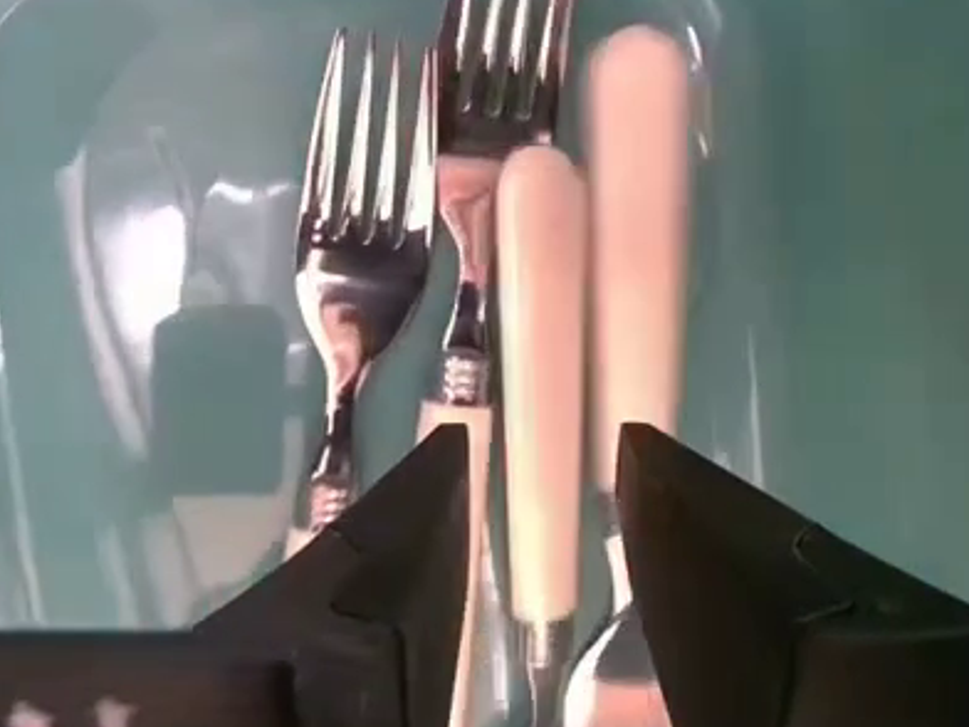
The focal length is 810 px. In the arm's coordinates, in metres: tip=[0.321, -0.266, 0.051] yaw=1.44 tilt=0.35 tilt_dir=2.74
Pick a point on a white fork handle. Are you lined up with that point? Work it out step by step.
White fork handle: pixel (540, 312)
Going straight down, the gripper lands at: (529, 431)
Error right in the image ≈ 0.001 m
Error up in the image ≈ 0.020 m
Image right, in the arm's axes = (cos(yaw), sin(yaw)) = (cos(1.44), sin(1.44)) = (0.130, 0.991)
Image up, in the arm's axes = (-sin(yaw), cos(yaw)) = (-0.991, 0.130)
Move = error right · image right + error up · image up = 0.001 · (0.130, 0.991) + 0.020 · (-0.991, 0.130) = (-0.020, 0.004) m
Goal = tip + move = (0.321, -0.266) + (-0.020, 0.004) = (0.301, -0.262) m
Length of the move = √((-0.020)² + 0.004²) = 0.02040 m
Lined up (within 0.02 m)? 0.02040 ≥ 0.02, so no
